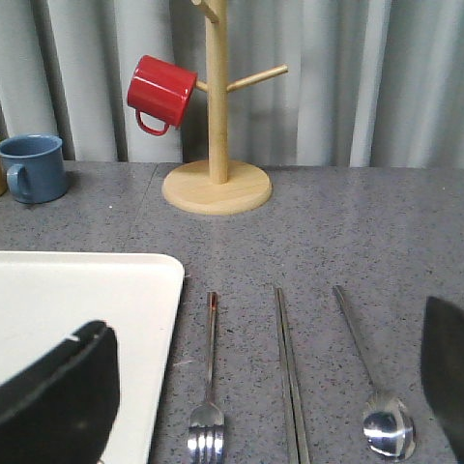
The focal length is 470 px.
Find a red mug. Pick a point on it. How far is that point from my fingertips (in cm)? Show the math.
Where the fingertips would meet: at (276, 351), depth ≈ 11.7 cm
Red mug: at (160, 89), depth ≈ 56.5 cm
Forward = object depth − fingertip depth = 56.5 − 11.7 = 44.8 cm
Right of the fingertips ≈ -12.5 cm
Down from the fingertips ≈ -18.7 cm
Distance = √(forward² + right² + down²) = √(44.8² + (-12.5)² + (-18.7)²) = 50.1 cm
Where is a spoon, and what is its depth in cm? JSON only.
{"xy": [388, 420], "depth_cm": 34.8}
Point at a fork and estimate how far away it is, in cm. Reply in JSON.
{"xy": [205, 434], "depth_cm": 33.0}
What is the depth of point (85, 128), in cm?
69.8
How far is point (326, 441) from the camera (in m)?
0.335
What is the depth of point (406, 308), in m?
0.457
